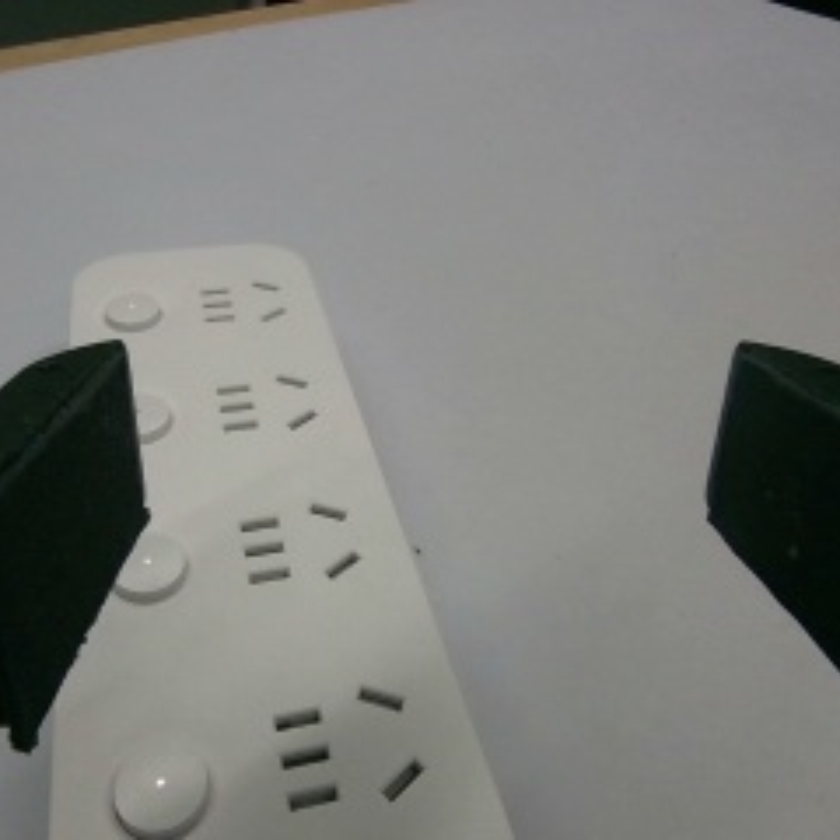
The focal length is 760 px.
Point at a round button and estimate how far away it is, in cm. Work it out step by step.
Position in the image: (159, 782)
Endpoints: (113, 794), (208, 794)
Size in pixels = 208 − 113 = 95 px
Actual size ≈ 1.5 cm
Depth = focal length × actual size ÷ size in pixels = 760 × 1.5 ÷ 95 = 12.0 cm
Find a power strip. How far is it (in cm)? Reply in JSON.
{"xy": [264, 712], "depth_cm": 12.9}
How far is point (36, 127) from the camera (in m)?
0.375
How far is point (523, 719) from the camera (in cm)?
16.1
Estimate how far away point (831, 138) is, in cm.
40.8
